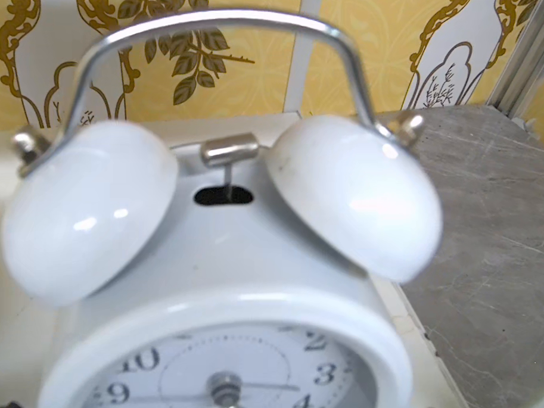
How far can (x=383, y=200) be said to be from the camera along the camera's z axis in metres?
0.07

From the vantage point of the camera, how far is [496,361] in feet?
1.18

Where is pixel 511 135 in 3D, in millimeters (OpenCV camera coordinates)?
(327, -90, 622)

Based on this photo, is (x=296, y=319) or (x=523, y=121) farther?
(x=523, y=121)

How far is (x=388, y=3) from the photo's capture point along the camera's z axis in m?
0.56

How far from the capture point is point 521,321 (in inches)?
15.37

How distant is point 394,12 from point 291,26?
0.54 metres

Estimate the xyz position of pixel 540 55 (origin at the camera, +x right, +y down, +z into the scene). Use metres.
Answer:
(0.392, -0.208, 0.671)

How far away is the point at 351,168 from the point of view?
7.4cm

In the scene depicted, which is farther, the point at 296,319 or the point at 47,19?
the point at 47,19

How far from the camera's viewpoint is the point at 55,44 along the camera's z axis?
1.415 ft

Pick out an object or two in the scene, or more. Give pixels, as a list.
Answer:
- round twin-bell clock (220, 352)

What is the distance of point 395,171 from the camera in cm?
7.6

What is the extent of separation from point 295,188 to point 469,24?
0.66 meters

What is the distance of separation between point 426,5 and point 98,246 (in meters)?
0.62

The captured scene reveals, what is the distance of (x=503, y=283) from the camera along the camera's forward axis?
421 mm

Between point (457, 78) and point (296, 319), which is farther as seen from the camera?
point (457, 78)
